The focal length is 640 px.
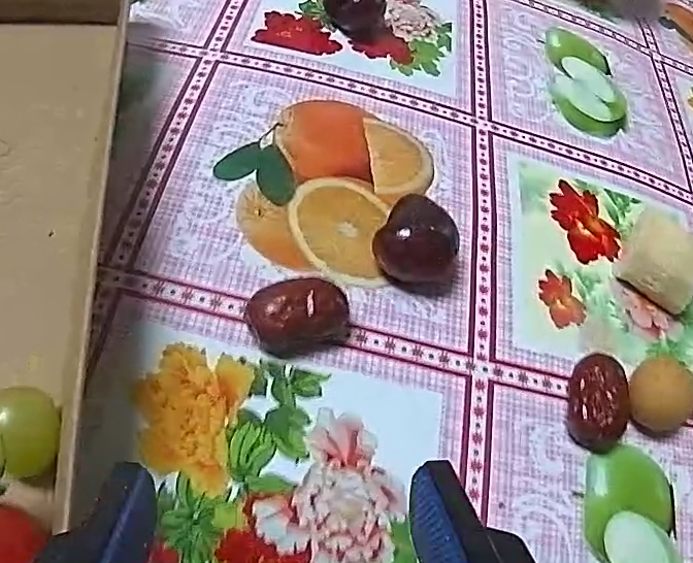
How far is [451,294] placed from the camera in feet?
0.720

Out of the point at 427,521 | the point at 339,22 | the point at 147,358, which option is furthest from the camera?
the point at 339,22

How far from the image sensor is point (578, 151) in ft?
0.925

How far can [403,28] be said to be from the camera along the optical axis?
0.989ft

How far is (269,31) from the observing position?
11.01 inches

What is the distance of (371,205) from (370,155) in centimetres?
2.6

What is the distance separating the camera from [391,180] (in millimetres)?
242

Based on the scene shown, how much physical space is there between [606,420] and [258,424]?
4.35 inches

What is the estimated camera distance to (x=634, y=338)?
22.9 centimetres

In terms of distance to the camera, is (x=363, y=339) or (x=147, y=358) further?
(x=363, y=339)

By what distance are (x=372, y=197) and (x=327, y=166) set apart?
0.021 m

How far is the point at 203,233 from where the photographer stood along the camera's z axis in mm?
210

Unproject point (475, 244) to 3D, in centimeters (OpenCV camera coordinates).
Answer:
(4.8, -1.4, 23.4)

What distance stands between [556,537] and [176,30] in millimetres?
256

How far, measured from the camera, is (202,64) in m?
0.257

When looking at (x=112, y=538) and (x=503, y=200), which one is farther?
(x=503, y=200)

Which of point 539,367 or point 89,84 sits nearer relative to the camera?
point 539,367

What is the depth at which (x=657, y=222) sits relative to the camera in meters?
0.229

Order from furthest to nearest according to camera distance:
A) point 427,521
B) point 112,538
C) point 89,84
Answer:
point 89,84, point 427,521, point 112,538

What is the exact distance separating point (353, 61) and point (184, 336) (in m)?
0.158

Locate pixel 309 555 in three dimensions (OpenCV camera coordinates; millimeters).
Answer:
(-9, 74, 160)

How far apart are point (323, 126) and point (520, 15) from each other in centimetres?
16.5

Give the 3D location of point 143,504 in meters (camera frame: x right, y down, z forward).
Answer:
(-0.035, 0.039, 0.104)
